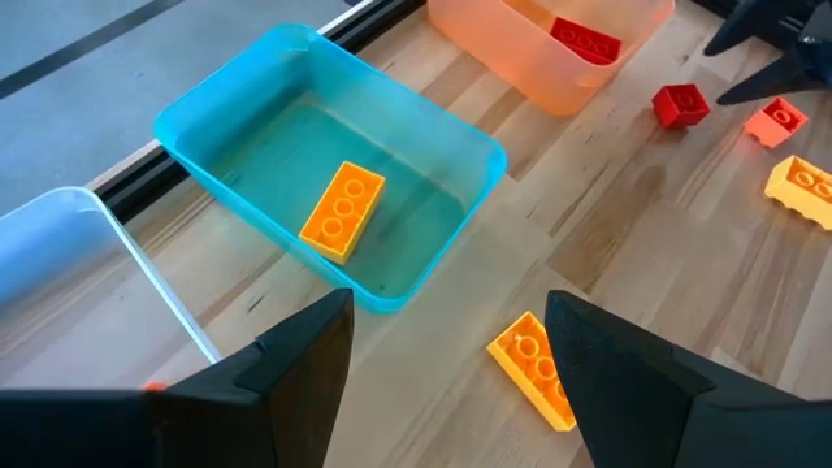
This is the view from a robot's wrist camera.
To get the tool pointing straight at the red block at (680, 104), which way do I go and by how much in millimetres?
Right by 213 millimeters, up by 41 millimeters
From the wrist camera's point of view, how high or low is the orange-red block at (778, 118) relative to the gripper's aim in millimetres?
Up by 29 millimeters
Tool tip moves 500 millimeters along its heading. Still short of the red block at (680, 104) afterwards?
Nope
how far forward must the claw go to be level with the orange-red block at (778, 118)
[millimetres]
Roughly 280 millimeters
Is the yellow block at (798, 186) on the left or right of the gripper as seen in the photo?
Right
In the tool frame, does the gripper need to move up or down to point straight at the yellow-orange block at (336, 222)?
Down
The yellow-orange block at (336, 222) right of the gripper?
Nope
